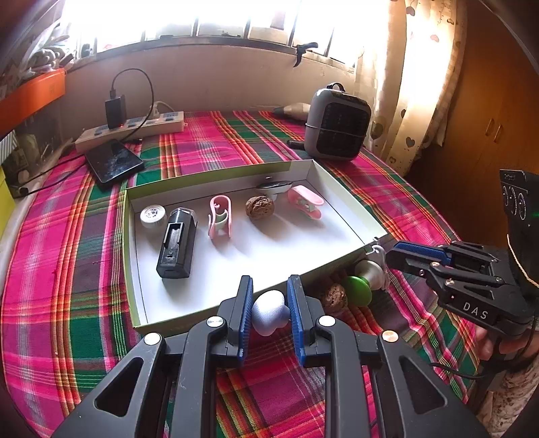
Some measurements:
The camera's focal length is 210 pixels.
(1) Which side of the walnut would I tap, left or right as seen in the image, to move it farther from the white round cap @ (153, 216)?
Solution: Left.
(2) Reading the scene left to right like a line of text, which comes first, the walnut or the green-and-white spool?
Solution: The walnut.
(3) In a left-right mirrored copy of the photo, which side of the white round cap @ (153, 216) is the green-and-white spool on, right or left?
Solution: Left.
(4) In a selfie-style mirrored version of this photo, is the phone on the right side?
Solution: Yes.
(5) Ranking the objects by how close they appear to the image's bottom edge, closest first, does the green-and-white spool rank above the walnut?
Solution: Yes.
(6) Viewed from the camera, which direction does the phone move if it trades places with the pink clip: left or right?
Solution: Right.
